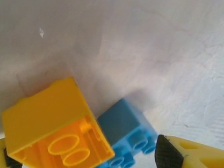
Question: As the gripper's camera sees it, which way, up or down, to aim at the orange brick at pixel column 56, row 131?
Answer: up

Question: Fingertips to the blue brick at pixel column 128, row 139: how far? Roughly is fine. Don't use digits.
Answer: one inch

Question: hmm, the orange brick at pixel column 56, row 131... left of my hand or right?
Answer: left

